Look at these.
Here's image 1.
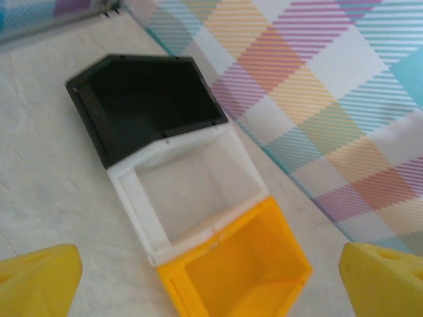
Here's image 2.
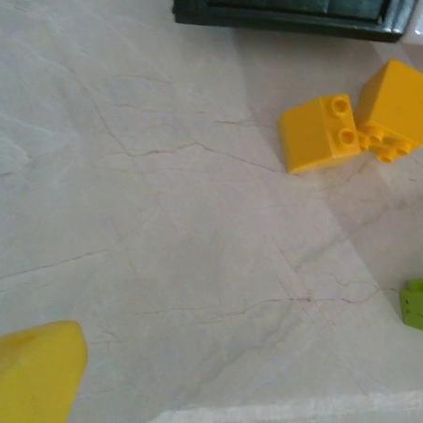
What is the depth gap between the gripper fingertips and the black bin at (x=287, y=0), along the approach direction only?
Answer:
Approx. 134mm.
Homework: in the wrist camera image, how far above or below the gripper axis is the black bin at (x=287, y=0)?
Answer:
83mm up relative to the gripper axis.
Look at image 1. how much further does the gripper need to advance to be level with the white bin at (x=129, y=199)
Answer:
173mm forward.
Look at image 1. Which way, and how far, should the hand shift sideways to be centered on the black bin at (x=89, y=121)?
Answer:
It comes to 138mm to the left.
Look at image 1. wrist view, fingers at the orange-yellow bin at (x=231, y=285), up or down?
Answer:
Go down to aim at the orange-yellow bin at (x=231, y=285).
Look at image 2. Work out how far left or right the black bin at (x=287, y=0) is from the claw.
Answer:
My estimate is 11mm to the right.
